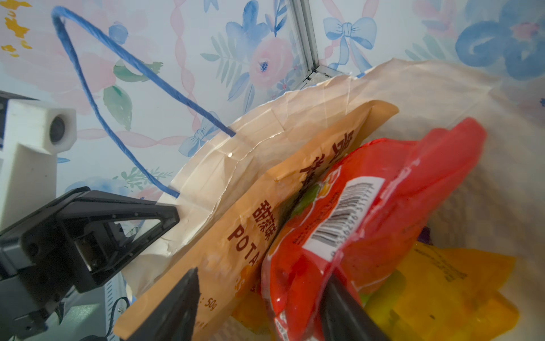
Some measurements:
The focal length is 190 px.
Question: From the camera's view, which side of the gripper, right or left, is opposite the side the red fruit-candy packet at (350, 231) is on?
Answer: left

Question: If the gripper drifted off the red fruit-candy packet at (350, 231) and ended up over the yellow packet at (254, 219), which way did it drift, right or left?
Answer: left

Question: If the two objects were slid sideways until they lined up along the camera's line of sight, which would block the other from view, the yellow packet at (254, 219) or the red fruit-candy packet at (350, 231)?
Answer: the red fruit-candy packet

